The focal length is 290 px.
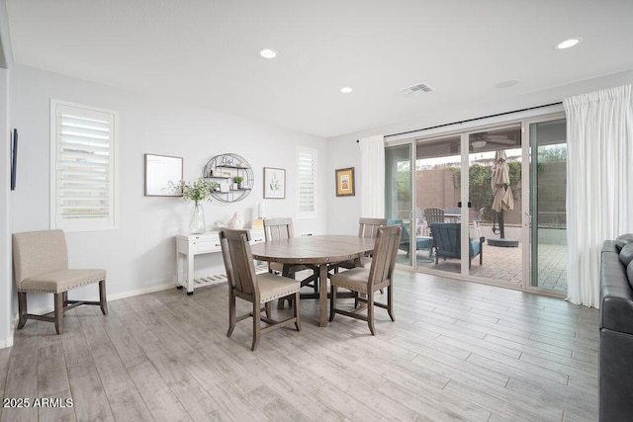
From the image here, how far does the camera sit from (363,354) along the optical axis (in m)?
2.18

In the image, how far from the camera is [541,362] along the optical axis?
205cm

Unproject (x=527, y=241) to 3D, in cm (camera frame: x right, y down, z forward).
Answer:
(273, 40, 369)

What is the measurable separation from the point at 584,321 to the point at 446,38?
2939 mm

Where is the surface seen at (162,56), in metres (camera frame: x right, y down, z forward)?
(-1.45, -1.45, 2.69)

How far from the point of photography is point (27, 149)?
287 cm

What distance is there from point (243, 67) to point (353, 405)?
9.88 ft

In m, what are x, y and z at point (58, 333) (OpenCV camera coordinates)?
(-2.24, 1.07, 2.48)

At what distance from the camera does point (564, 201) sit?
3.46 m

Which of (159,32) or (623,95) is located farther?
(623,95)

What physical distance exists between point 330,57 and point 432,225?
10.1 feet

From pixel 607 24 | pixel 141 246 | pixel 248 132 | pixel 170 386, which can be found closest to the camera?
pixel 170 386

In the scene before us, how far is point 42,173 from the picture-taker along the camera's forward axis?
294 centimetres

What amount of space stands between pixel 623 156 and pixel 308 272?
13.1 ft

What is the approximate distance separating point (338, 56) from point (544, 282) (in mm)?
3682

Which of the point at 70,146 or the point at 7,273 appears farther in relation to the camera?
the point at 70,146

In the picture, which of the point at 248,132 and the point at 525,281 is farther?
the point at 248,132

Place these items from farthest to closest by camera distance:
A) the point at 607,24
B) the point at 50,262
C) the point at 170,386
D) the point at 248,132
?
the point at 248,132 > the point at 50,262 > the point at 607,24 > the point at 170,386

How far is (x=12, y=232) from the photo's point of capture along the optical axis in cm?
273

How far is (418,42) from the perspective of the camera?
2443mm

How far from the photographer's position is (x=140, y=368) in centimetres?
200

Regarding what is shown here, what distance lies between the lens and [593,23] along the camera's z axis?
2.18m

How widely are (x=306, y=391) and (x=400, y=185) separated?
3.88 meters
